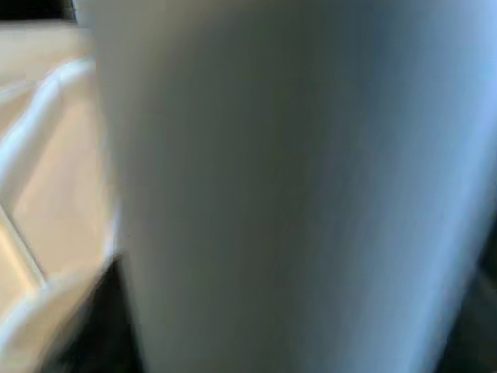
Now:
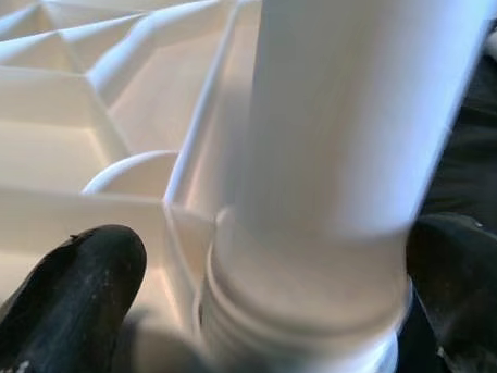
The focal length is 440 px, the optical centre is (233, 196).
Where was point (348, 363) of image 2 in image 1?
out of view
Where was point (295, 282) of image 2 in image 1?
out of view
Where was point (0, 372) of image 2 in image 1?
on the gripper
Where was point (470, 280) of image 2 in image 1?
on the gripper
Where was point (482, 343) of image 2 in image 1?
on the gripper
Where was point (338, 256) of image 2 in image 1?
out of view
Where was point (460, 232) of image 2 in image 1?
on the gripper
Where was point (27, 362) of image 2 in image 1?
on the gripper
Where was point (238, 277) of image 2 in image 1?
out of view
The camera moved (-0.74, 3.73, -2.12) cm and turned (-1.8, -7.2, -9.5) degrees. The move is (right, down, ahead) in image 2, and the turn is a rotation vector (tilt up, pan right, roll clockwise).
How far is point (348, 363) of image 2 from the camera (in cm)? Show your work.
Same point in image 1: out of view, so can't triangulate
Estimated depth ≈ 9.3 cm
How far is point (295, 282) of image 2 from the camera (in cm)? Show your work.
Same point in image 1: out of view, so can't triangulate
Estimated depth ≈ 9.0 cm
